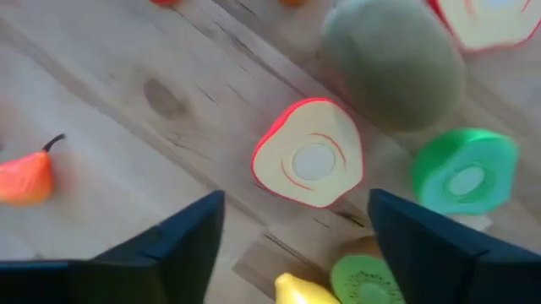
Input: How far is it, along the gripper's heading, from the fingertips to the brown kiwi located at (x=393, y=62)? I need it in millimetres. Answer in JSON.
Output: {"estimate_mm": 19}
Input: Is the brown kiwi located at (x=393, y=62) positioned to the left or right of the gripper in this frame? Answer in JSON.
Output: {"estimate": "right"}
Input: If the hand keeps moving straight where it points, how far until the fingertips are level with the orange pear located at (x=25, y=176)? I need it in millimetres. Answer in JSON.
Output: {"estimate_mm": 55}
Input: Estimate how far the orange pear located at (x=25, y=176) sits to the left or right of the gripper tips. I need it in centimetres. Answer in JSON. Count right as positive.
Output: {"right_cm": -16.6}
